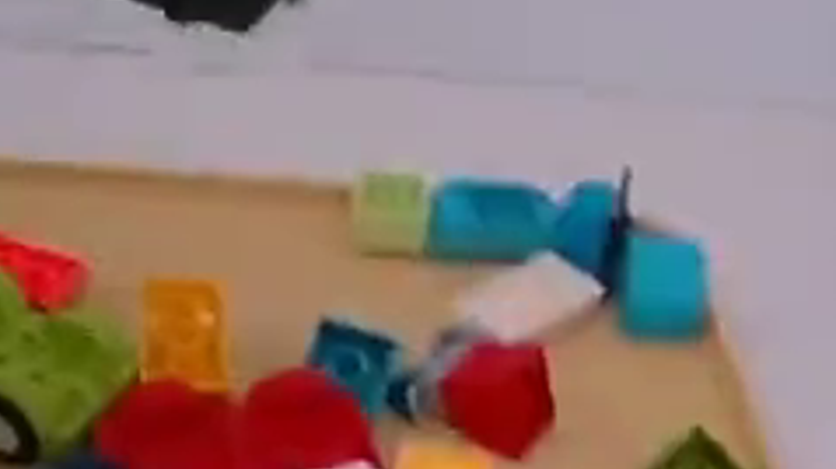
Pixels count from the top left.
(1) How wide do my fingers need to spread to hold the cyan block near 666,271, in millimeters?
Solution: I'd say 36 millimeters.
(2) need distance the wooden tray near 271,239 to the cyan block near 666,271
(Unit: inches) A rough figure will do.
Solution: I get 7 inches.
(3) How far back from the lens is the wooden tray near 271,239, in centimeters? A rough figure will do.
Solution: 60 centimeters.
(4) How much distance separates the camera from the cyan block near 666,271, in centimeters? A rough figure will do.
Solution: Around 57 centimeters.
